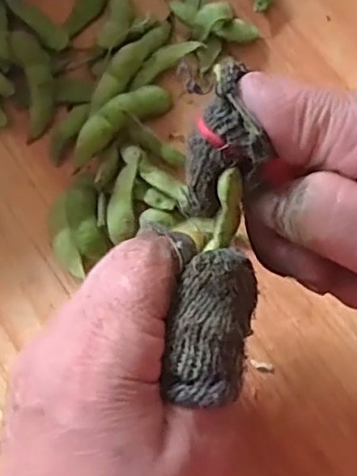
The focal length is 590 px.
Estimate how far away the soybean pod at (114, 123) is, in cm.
26.5
